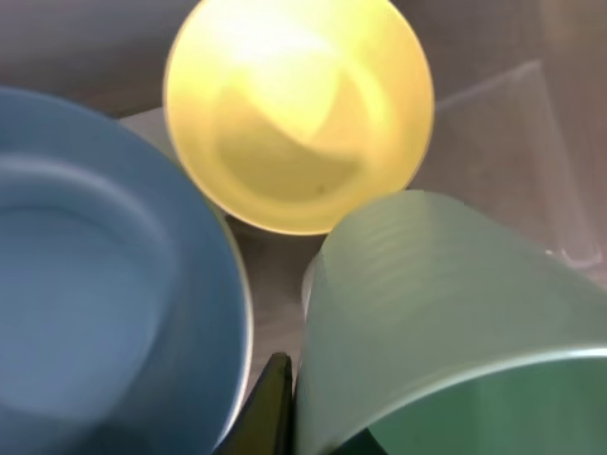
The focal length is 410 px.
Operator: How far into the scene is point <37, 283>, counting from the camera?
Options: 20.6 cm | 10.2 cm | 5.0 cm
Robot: 20.6 cm
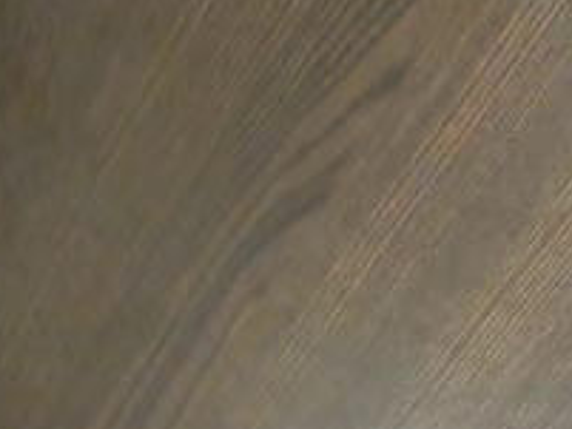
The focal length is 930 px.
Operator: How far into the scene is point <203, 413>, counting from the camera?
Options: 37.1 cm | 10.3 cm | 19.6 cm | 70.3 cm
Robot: 37.1 cm
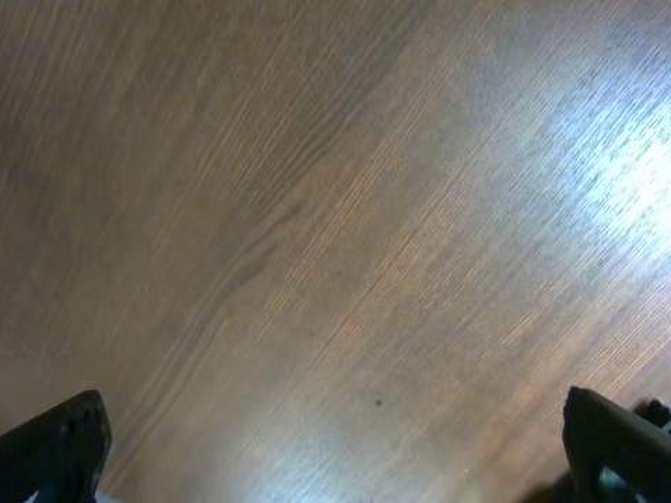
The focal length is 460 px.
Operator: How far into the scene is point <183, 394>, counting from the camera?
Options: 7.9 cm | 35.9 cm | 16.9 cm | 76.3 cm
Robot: 35.9 cm
